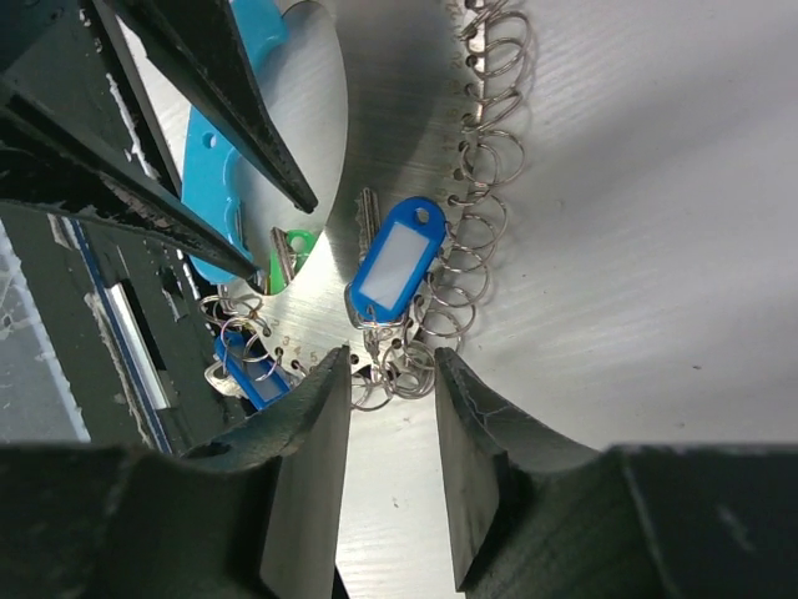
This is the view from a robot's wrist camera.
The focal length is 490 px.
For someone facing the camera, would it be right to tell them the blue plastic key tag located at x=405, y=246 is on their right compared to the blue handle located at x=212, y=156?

no

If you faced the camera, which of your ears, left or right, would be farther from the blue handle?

left

